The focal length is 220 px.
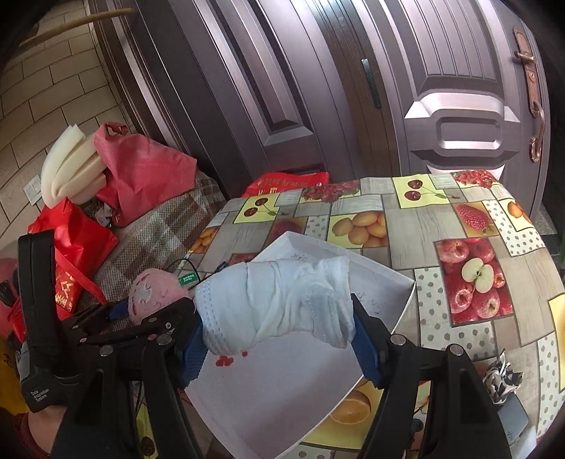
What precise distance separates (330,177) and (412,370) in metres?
0.81

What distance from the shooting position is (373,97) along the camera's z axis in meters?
0.44

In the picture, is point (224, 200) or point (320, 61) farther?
point (224, 200)

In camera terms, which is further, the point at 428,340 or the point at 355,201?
the point at 355,201

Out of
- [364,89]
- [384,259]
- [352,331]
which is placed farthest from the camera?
[364,89]

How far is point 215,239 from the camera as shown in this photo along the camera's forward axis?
53.7cm

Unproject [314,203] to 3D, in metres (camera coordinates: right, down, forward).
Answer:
(0.080, -0.084, 0.511)

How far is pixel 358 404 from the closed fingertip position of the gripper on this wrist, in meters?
0.18

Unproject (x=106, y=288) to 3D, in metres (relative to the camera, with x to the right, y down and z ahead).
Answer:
(-0.440, 0.125, 0.409)

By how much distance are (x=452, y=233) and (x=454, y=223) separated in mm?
28

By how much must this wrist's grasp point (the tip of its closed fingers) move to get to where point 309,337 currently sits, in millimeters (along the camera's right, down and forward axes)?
(38, 97, 145)

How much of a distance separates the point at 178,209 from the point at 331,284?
600 millimetres

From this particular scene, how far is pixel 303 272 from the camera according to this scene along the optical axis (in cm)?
10.1

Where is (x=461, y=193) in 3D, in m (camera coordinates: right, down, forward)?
(0.403, -0.101, 0.351)

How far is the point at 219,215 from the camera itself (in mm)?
627

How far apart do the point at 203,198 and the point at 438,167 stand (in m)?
0.82

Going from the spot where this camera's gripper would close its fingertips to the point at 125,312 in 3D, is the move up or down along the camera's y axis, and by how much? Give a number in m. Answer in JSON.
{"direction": "down", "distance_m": 0.038}

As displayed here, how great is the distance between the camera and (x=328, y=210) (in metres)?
0.47

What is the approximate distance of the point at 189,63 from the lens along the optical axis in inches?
22.27

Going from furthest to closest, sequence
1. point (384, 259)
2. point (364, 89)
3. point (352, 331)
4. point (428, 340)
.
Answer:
point (364, 89) > point (384, 259) > point (428, 340) > point (352, 331)

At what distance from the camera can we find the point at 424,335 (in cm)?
21.2

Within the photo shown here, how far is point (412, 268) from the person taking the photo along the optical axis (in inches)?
11.56

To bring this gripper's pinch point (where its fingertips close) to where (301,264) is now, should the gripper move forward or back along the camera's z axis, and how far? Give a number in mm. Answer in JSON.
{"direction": "back", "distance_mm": 24}

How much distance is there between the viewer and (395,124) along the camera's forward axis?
0.57m

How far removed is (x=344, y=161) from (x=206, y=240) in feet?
1.77

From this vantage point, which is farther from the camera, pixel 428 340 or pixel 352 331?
pixel 428 340

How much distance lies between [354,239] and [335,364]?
0.751 feet
